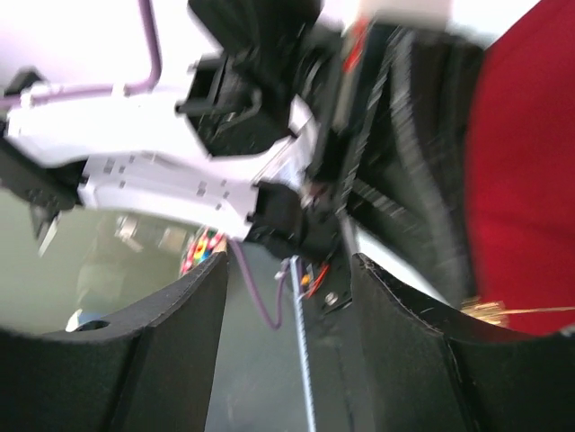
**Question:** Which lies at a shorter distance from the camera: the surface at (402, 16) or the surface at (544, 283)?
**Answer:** The surface at (402, 16).

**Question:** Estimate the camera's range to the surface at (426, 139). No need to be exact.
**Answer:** Approximately 16 centimeters.

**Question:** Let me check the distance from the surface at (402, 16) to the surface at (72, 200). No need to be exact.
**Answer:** Approximately 38 centimeters.

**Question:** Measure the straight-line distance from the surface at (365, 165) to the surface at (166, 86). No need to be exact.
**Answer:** Approximately 19 centimeters.

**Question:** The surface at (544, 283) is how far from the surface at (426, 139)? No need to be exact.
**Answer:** Approximately 23 centimeters.

